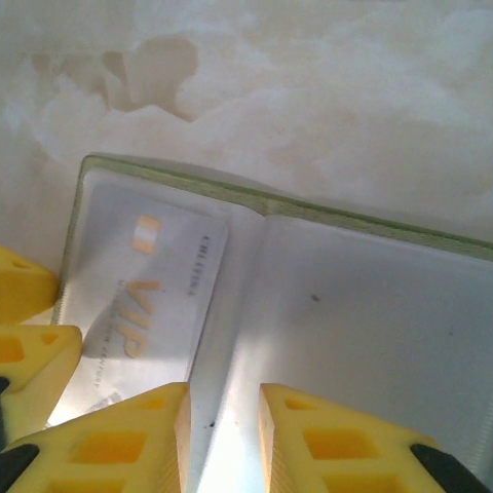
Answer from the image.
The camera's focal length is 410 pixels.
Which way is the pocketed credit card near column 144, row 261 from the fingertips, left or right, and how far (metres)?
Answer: Left: 0.027 metres.
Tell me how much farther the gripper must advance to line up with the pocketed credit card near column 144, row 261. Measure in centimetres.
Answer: 5.3 centimetres.
